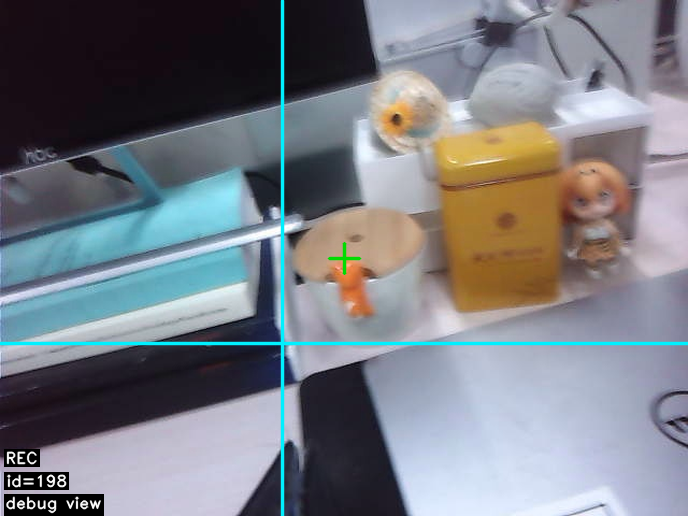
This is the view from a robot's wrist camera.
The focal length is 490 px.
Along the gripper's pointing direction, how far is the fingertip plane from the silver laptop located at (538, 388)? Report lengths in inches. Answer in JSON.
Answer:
{"answer_in": 6.1}
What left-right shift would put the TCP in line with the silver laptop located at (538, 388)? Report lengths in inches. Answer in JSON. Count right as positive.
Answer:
{"right_in": 4.8}
